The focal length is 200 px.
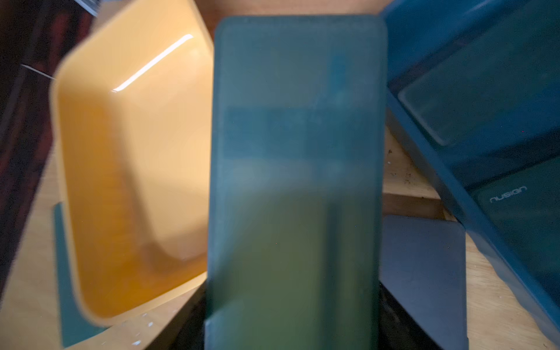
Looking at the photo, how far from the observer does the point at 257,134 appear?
0.075 meters

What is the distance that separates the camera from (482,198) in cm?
16.5

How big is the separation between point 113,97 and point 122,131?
0.197 ft

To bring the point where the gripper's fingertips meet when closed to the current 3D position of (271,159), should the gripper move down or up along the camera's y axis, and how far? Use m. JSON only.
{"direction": "up", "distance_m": 0.056}

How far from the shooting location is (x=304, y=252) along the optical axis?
0.069 meters

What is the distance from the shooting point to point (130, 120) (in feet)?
1.060

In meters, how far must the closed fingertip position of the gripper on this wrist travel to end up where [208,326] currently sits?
0.040

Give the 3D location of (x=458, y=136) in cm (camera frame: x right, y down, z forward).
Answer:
(16.2, -3.2, 18.0)

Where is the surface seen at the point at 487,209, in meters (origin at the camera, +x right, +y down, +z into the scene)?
(0.171, 0.028, 0.163)

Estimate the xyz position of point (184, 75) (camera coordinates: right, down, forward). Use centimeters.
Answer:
(-15.4, -14.3, 30.5)

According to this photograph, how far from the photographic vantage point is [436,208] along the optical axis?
200 millimetres

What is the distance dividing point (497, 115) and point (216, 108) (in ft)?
0.793

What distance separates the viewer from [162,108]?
30.9 cm

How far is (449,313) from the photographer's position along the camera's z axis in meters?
0.162

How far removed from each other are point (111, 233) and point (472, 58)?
43.9cm

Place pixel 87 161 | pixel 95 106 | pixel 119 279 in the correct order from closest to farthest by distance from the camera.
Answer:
pixel 119 279, pixel 87 161, pixel 95 106

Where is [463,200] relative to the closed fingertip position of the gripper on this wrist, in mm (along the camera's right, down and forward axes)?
(121, -33, 42)

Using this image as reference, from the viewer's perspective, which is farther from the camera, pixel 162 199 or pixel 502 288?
pixel 162 199

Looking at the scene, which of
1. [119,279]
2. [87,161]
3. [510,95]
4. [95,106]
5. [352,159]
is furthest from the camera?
[95,106]

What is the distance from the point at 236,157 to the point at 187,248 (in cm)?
24.1

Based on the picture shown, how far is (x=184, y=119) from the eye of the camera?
0.970ft

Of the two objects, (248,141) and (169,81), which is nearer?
(248,141)

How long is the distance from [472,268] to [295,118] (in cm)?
23.1

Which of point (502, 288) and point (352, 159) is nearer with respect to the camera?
point (352, 159)

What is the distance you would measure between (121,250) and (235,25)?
0.294 metres

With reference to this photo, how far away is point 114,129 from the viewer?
1.009ft

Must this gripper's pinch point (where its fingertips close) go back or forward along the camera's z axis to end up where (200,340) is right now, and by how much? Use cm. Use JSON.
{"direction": "back", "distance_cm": 1.8}
